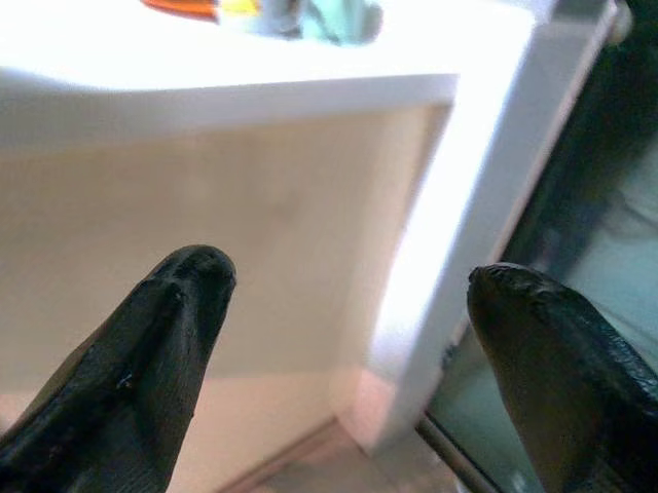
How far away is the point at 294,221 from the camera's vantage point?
1.403ft

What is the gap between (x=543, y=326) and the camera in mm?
72

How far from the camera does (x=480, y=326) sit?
97mm

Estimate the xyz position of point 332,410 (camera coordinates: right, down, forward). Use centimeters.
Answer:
(1.0, 32.3, 79.1)

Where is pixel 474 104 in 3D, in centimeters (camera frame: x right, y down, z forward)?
(16.6, -15.5, 46.6)

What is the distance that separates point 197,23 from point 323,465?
829 millimetres

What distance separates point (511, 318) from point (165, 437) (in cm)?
6.8

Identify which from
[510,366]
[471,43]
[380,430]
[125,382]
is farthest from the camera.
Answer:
[380,430]

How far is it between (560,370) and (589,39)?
0.546m

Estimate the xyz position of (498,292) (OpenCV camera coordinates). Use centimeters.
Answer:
(3.6, 1.1, 8.8)

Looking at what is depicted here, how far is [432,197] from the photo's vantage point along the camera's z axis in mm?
537

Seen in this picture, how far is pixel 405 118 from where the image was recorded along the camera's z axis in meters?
0.447

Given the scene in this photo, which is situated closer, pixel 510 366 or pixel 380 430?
pixel 510 366

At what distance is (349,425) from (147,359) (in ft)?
2.856

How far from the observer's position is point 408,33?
0.506 m

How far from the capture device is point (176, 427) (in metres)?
0.075

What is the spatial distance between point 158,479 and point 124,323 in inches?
1.12

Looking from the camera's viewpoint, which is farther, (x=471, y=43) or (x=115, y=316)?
(x=471, y=43)

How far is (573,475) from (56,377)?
8.2cm

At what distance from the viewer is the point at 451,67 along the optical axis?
460mm

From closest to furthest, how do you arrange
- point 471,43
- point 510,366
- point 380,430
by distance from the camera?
point 510,366
point 471,43
point 380,430

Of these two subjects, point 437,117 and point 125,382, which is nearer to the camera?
point 125,382

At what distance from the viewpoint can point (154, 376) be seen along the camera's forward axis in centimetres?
6.4
